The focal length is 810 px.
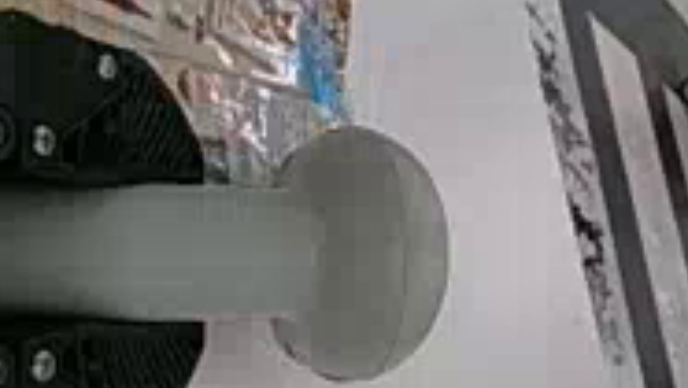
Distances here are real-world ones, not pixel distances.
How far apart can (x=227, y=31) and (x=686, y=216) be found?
387.9cm

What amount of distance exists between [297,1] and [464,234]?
0.736 ft

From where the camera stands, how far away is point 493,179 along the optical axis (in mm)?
565

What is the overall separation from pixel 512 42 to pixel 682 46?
476.5 centimetres

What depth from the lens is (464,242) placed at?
50.8 centimetres

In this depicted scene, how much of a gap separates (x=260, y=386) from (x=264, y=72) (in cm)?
13.0

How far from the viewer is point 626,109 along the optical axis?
351.5 cm

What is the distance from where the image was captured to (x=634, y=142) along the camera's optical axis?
347.3 cm

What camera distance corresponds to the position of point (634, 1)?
4.253 meters

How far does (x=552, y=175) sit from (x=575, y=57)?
2686 mm

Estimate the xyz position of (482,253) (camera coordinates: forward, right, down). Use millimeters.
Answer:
(520, 91, 39)

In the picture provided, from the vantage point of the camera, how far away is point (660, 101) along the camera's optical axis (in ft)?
13.271

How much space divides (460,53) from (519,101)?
0.084 m

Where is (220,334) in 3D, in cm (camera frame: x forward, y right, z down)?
(33.6, -5.0, 5.8)

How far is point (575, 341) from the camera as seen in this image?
22.87 inches

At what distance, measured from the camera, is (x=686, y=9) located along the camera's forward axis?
5.358m

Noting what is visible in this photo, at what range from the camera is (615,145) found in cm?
322.7

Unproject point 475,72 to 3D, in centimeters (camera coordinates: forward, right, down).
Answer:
(59.5, 9.8, -9.0)
